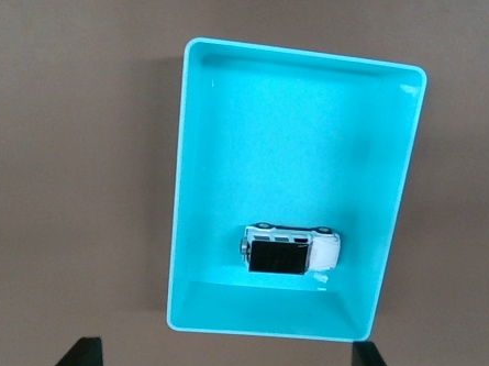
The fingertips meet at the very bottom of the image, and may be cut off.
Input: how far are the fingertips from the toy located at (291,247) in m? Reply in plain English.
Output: Straight-line range from the fingertips to the toy located at (291,247): 0.339 m.
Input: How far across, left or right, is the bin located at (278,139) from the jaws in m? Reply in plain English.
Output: The TCP must translate sideways to align with the bin located at (278,139), by 0.037 m right.
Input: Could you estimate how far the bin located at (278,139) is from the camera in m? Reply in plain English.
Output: The z-distance from the camera to the bin located at (278,139) is 0.491 m.
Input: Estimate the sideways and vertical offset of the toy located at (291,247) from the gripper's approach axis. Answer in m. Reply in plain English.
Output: The alignment correction needed for the toy located at (291,247) in the gripper frame is 0.052 m right and 0.041 m down.
